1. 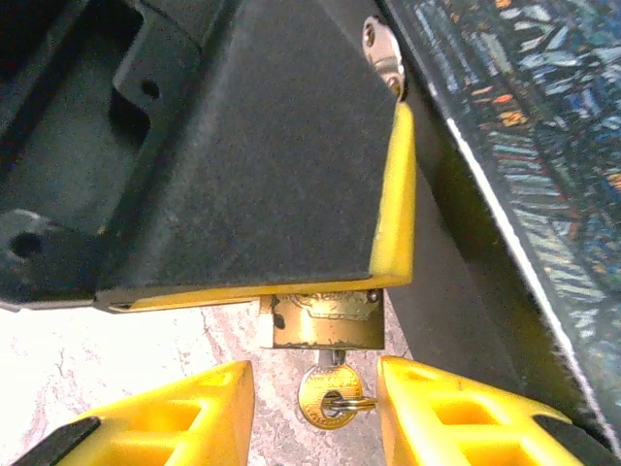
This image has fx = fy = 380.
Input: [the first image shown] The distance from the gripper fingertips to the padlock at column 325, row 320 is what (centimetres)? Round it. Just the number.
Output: 2
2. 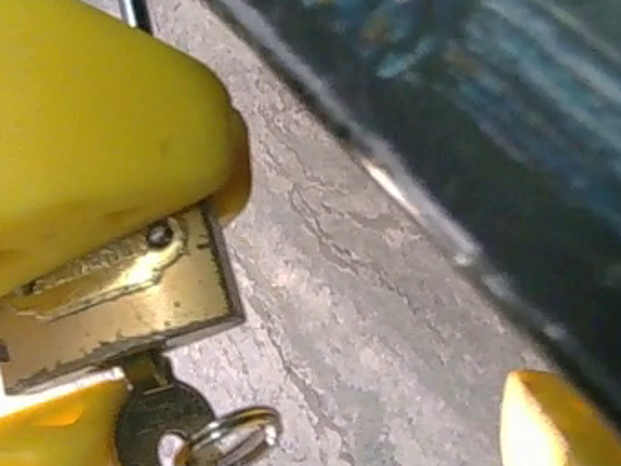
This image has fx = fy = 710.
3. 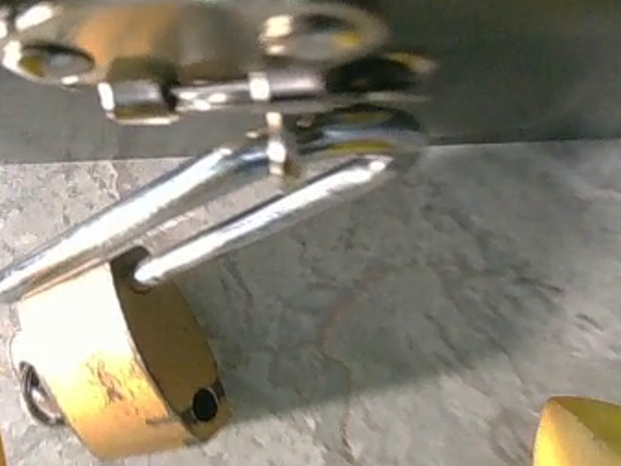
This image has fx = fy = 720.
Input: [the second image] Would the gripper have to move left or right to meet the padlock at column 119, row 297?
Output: left
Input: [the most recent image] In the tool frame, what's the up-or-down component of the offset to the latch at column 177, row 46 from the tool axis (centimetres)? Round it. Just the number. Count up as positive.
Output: 6
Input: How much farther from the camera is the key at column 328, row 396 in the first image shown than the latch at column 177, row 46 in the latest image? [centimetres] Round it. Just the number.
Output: 4
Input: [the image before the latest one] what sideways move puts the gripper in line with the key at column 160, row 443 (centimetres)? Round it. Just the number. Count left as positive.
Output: 2
